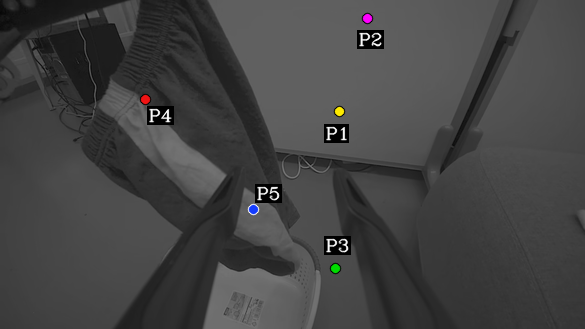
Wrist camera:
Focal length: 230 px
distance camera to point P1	72 cm
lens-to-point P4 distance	12 cm
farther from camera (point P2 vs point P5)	Point P2
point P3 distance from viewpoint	58 cm
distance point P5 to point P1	63 cm
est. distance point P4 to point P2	61 cm
